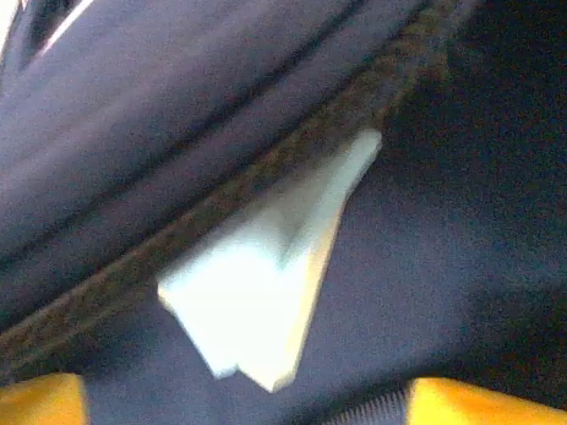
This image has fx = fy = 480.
- how far apart the surface at column 386, row 176 and the surface at column 0, row 408
A rough figure will do. Use a full sentence.
- A straight line from the surface at column 386, row 176 to the surface at column 0, row 408 would be 8 centimetres long.
- How far into the scene is the surface at column 386, row 176, counting from the camera? A rough figure will do. Use a full sentence.
- From where the picture was taken, the surface at column 386, row 176 is about 10 centimetres away.
- What's the z-distance of the surface at column 0, row 408 from the camera? A rough figure will do. Use a full sentence.
- The depth of the surface at column 0, row 408 is 7 centimetres.
